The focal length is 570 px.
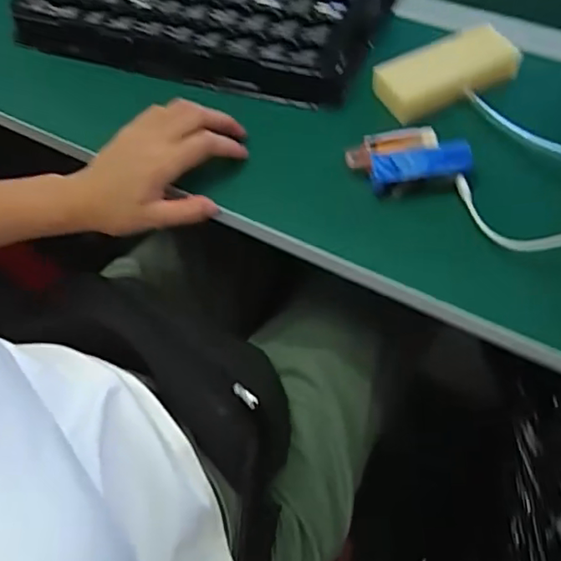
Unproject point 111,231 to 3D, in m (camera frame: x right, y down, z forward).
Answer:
(-0.139, -0.040, 0.481)

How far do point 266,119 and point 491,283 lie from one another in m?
0.248

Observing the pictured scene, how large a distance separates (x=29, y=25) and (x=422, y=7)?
0.402 meters

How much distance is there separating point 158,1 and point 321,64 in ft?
0.681

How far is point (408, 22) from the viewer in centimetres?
58.7

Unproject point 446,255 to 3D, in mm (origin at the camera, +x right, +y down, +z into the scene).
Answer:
(132, -19, 445)

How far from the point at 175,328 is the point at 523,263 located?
28.5 centimetres

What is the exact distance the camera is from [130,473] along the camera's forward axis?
33.9 centimetres

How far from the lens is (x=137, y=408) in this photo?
1.271ft

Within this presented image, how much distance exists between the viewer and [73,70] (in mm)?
600

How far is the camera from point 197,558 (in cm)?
35.6

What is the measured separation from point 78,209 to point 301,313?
24.2 cm

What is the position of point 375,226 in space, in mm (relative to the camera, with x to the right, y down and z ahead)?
(78, -43, 460)

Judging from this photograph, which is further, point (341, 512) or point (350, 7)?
point (350, 7)

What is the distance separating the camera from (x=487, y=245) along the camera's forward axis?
427 millimetres

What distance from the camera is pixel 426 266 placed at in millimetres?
453

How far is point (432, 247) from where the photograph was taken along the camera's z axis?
1.469 ft

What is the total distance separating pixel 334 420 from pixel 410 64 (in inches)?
12.67

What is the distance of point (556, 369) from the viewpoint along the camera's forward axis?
1.264ft

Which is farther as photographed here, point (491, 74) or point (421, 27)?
point (421, 27)

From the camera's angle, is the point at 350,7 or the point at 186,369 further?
the point at 350,7
